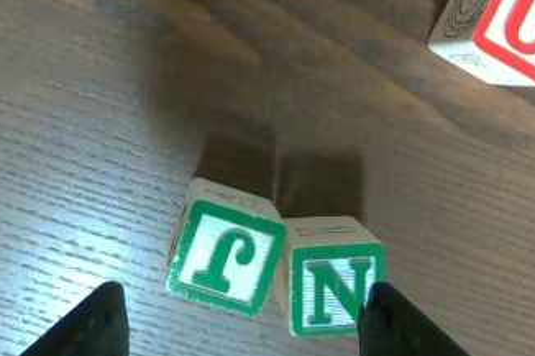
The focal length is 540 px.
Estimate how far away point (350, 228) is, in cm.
17.6
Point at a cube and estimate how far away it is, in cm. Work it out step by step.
Position in the image: (227, 245)
Opposite edges: (209, 304), (243, 193)
Size in the image = √((243 - 209)² + (304 - 193)²) = 116 px
Real size ≈ 3.5 cm
Depth = focal length × real size / size in the image = 540 × 3.5 / 116 = 16.3 cm
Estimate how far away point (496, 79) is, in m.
0.18
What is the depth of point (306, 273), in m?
0.16
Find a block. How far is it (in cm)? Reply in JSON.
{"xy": [516, 15], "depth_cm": 16.0}
